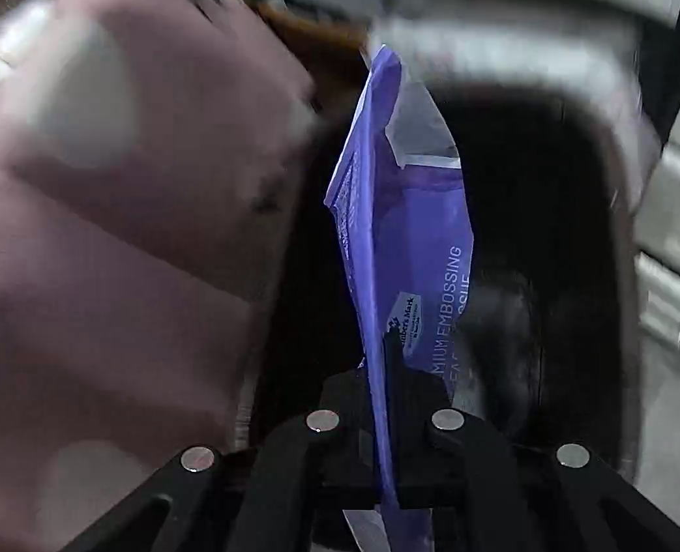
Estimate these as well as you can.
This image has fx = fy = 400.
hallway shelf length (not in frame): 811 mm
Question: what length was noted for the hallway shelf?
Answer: 811 mm

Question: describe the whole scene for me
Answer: A black gripper is holding a crumpled purple plastic wrapper over a dark, open bin. Pink material with pale spots fills the left side, and the background is blurry. There are some whitish objects along the right edge.

Question: How far is the flat purple tissue wrapper at pixel (407, 238) from where the picture was taken? Report lengths in mm.
Answer: 114

Question: Find the distance between the black bin at pixel (538, 238) and the flat purple tissue wrapper at pixel (407, 238). Report lengths in mm.
Answer: 267

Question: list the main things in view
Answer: purple wrapper, black gripper, dark bin, pink fabric with pale spots

Question: How far away from the viewer does the black bin at pixel (538, 238) sit? Report lengths in mm.
Answer: 328

